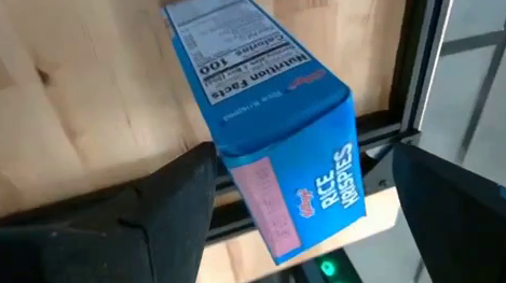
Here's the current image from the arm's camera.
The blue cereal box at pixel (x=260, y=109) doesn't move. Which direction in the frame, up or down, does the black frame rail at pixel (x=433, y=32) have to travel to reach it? down
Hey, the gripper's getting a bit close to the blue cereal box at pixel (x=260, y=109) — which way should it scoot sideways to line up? left
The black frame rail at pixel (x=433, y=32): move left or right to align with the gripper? left
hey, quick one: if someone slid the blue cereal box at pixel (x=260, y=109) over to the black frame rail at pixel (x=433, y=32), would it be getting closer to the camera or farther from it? farther
